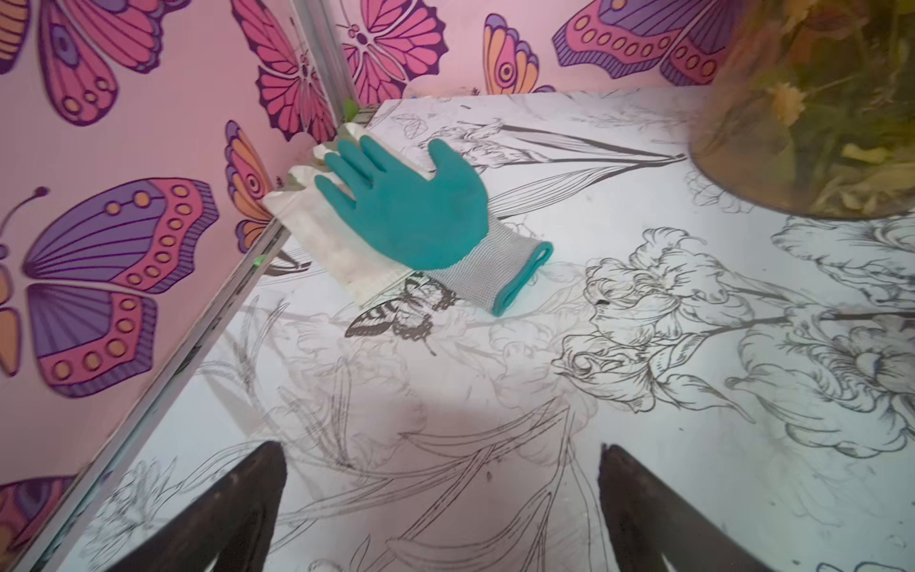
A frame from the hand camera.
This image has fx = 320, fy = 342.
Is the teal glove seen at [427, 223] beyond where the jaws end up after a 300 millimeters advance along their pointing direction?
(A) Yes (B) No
B

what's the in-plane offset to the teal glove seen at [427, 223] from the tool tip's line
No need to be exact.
12 millimeters to the left, then 13 millimeters up

